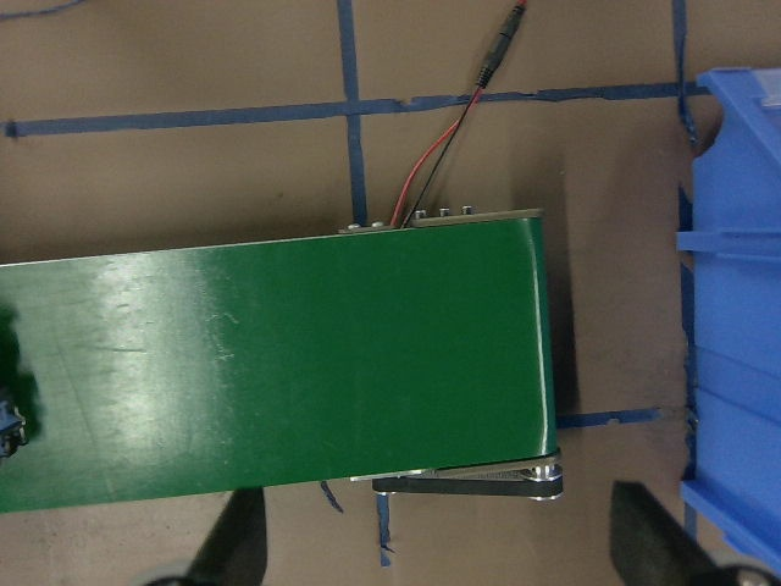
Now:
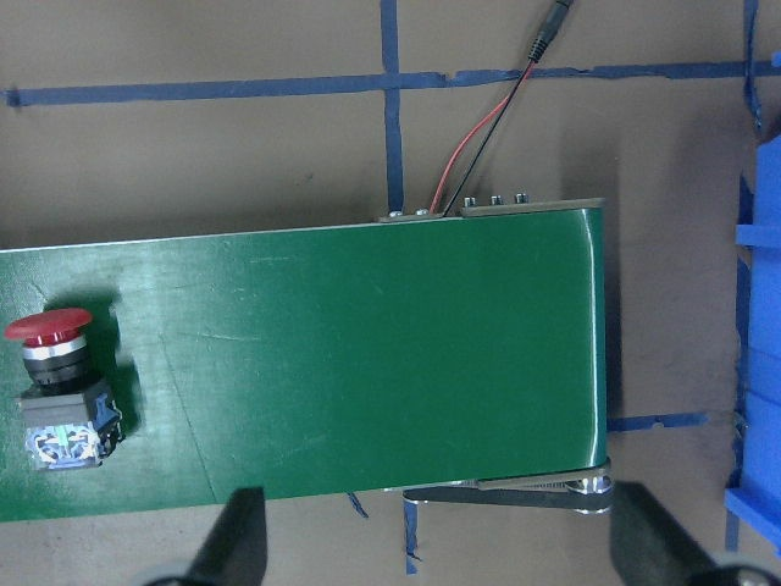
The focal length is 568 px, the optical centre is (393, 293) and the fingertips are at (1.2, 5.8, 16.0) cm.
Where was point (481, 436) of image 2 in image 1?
[439, 428]
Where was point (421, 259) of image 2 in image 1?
[378, 266]
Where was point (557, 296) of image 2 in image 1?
[503, 298]
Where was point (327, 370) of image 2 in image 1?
[296, 368]
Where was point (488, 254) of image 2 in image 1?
[439, 261]
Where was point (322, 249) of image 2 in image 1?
[289, 259]
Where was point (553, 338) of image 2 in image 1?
[502, 337]
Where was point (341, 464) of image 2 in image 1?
[310, 455]
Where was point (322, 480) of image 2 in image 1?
[293, 470]
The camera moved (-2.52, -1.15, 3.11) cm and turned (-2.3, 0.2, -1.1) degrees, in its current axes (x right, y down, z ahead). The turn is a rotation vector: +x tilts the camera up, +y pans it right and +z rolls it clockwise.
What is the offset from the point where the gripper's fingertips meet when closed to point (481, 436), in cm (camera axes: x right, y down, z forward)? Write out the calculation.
Same point in image 1: (439, 428)
Lens distortion: small
Without the rotation = (439, 428) rotated by (2.3, -0.2, 1.1) degrees = (434, 405)
Parallax in x = 434 - 481 = -47 px
Pixels from centre = 434 - 393 = 41 px
Depth = (focal length × move right - pixels from centre × move ahead) / parallax = (568 × (-2.52) - 41 × 3.11) / (-47) = (-1431.36 - 127.51) / (-47) = -1558.87 / (-47) = 33.2 cm
Right of the camera = (x - centre x) × depth / focal length = (481 - 393) × 33.2 / 568 = 5.1 cm
Down from the camera = (y - centre y) × depth / focal length = (436 - 293) × 33.2 / 568 = 8.4 cm
From the fingertips = (right, down, depth) - fingertips = (5.1, 8.4, 33.2) - (1.2, 5.8, 16.0) = (3.9, 2.6, 17.2) cm
If I closed now, would that point be between the fingertips? no
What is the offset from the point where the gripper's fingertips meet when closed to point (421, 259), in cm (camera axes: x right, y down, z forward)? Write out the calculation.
Same point in image 1: (378, 266)
Lens distortion: small
Without the rotation = (378, 266) rotated by (2.3, -0.2, 1.1) degrees = (377, 243)
Parallax in x = 377 - 421 = -44 px
Pixels from centre = 377 - 393 = -16 px
Depth = (focal length × move right - pixels from centre × move ahead) / parallax = (568 × (-2.52) - (-16) × 3.11) / (-44) = (-1431.36 - (-49.76)) / (-44) = -1381.6 / (-44) = 31.4 cm
Right of the camera = (x - centre x) × depth / focal length = (421 - 393) × 31.4 / 568 = 1.5 cm
Down from the camera = (y - centre y) × depth / focal length = (259 - 293) × 31.4 / 568 = -1.9 cm
From the fingertips = (right, down, depth) - fingertips = (1.5, -1.9, 31.4) - (1.2, 5.8, 16.0) = (0.3, -7.7, 15.4) cm
If I closed now, would that point be between the fingertips? no
